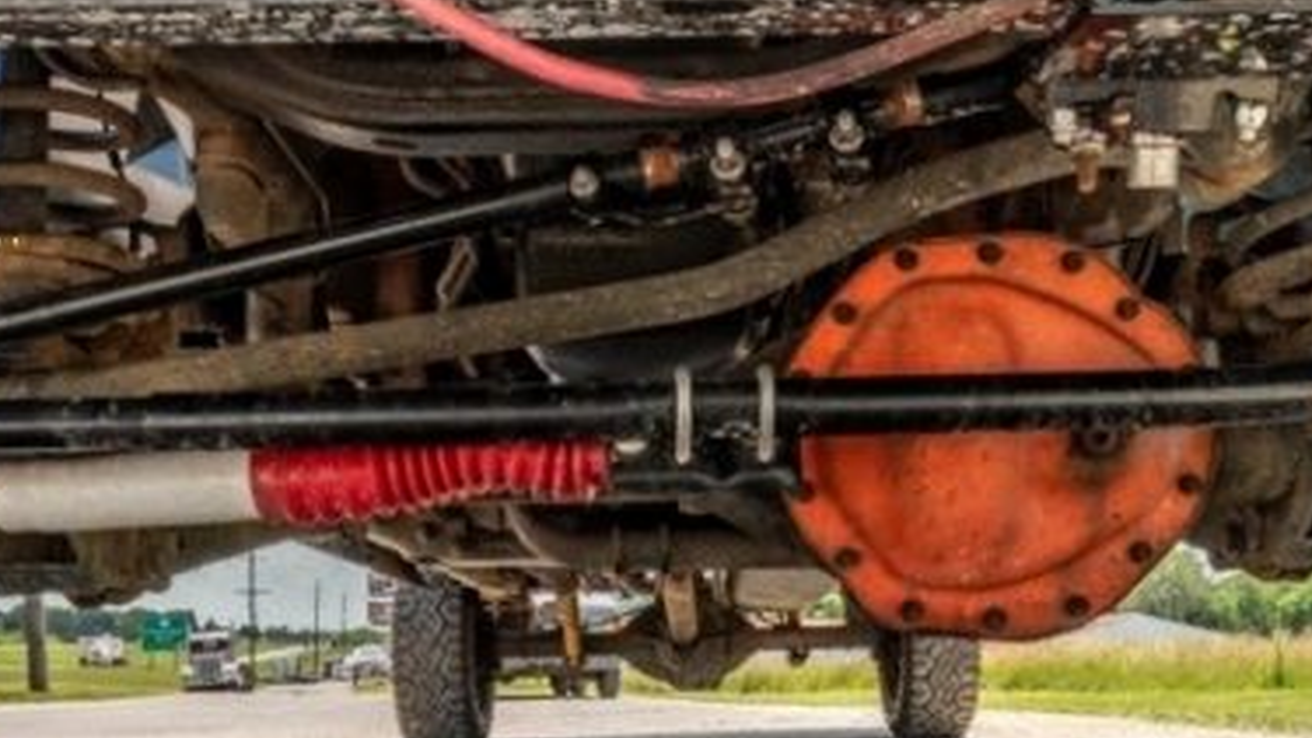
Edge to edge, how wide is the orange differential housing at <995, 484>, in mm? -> Looks like 268 mm.
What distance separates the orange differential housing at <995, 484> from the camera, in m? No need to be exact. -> The orange differential housing at <995, 484> sits about 1.11 m away.
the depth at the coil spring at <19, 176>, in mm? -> Roughly 1062 mm.
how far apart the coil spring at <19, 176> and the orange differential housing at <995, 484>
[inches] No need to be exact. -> Estimated: 25 in.
